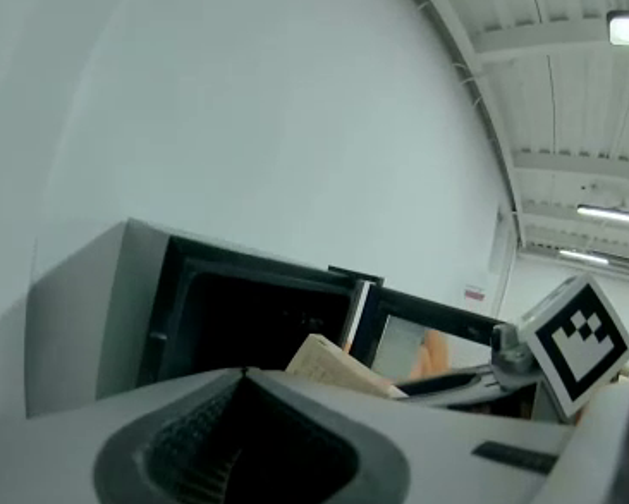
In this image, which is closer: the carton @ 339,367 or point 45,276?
The nearer one is the carton @ 339,367.
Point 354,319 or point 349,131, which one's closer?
Looks like point 354,319.
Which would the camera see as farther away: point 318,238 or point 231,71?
Point 318,238 is further.
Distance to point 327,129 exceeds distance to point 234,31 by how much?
Just about 30.7 cm.
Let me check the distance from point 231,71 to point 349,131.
Estimated: 50.4 cm.
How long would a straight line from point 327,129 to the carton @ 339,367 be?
It's about 82.3 cm.
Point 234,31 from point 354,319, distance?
Approximately 77.6 cm.
